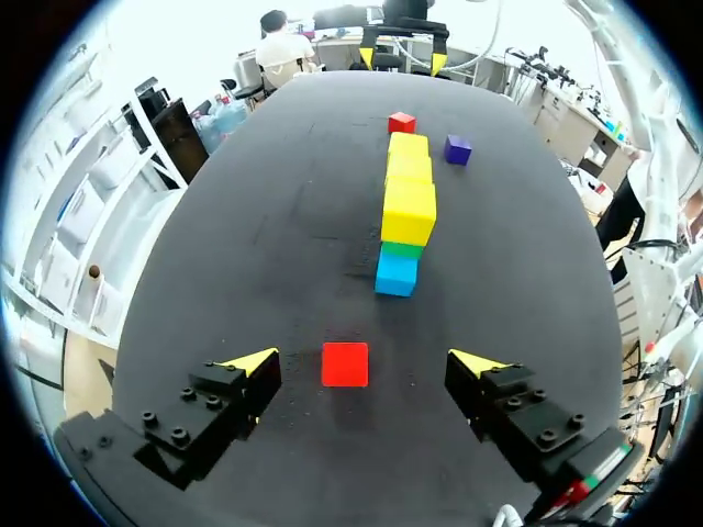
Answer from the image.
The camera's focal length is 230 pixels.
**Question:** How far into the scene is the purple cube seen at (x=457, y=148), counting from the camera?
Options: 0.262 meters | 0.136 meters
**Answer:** 0.262 meters

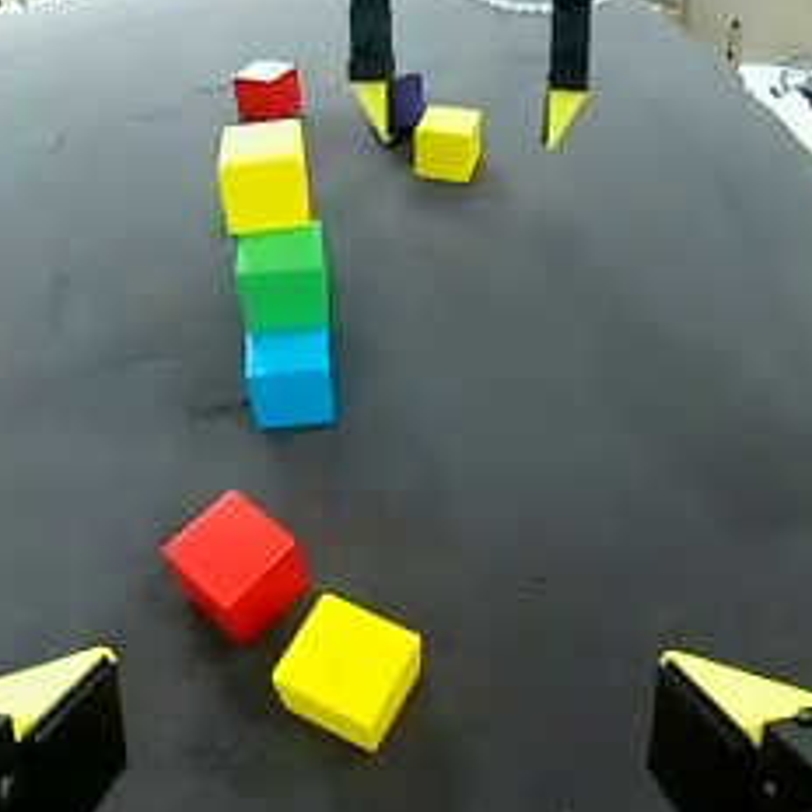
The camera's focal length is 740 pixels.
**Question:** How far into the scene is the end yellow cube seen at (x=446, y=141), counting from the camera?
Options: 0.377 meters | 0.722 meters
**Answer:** 0.377 meters

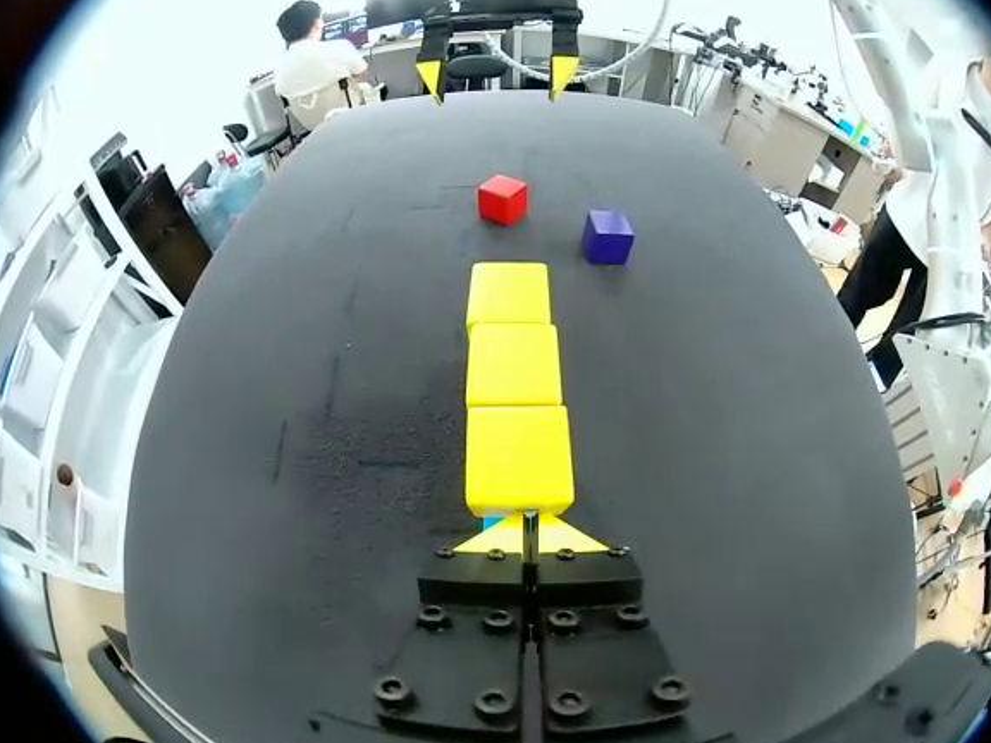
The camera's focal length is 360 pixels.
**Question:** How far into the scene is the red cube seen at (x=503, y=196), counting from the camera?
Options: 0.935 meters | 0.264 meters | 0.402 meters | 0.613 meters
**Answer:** 0.264 meters

